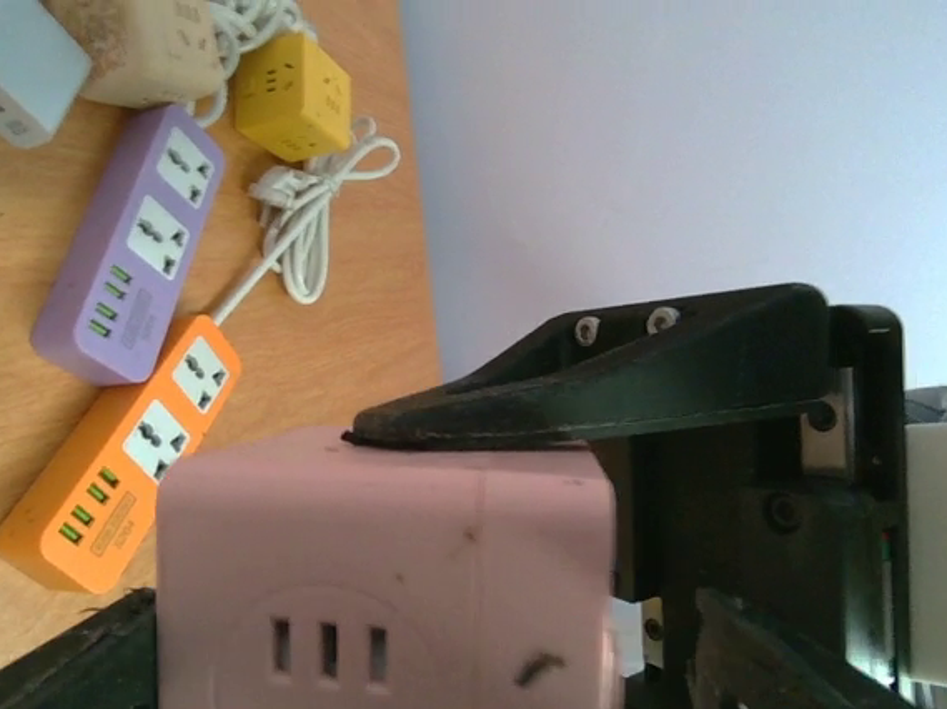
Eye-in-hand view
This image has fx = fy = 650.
> If a tape measure were stretched from the white cube adapter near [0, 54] to the yellow cube socket, which way would it unroll in the image, right or left?
Right
> If the white cube adapter is ranked as more distant from the camera than the yellow cube socket, is that ranking wrong or correct?
Wrong
> If a caption for this image read 'the yellow cube socket is on the left, the white cube adapter is on the right', would the caption contain an error?
Yes
